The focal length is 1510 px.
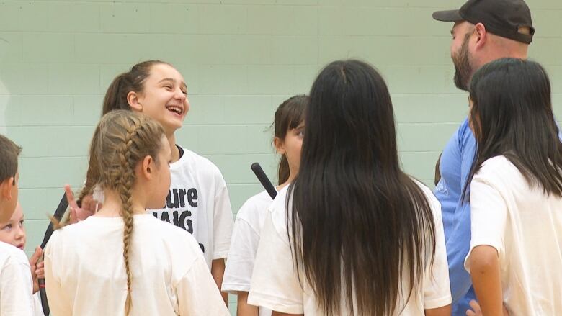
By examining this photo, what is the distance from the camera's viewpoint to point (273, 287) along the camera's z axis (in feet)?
12.5

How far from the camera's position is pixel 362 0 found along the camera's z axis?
985 centimetres

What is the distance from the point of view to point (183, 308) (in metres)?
3.96

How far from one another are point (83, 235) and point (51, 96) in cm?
527

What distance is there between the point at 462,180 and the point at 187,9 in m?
4.54

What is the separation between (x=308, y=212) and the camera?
3758mm

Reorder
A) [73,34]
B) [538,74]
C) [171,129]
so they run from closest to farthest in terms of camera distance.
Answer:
[538,74]
[171,129]
[73,34]

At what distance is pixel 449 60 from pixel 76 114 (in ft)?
8.46

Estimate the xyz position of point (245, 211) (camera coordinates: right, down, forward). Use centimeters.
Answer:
(-13, 19, 546)

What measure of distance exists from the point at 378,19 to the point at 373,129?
19.9 ft

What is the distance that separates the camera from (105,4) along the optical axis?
30.0ft

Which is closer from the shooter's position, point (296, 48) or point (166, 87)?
point (166, 87)

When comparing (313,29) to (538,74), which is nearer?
(538,74)

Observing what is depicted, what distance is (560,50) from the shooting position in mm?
10258

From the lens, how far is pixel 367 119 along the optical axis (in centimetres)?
386

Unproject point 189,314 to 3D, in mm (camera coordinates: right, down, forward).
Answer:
(-240, 414, 3979)

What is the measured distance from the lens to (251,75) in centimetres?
959

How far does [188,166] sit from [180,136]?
3.20 meters

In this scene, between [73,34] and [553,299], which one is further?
[73,34]

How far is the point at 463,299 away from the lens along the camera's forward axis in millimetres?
5027

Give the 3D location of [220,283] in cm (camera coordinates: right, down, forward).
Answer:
(-26, 54, 641)

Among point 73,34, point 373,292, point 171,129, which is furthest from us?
point 73,34

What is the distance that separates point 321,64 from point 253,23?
1.78ft
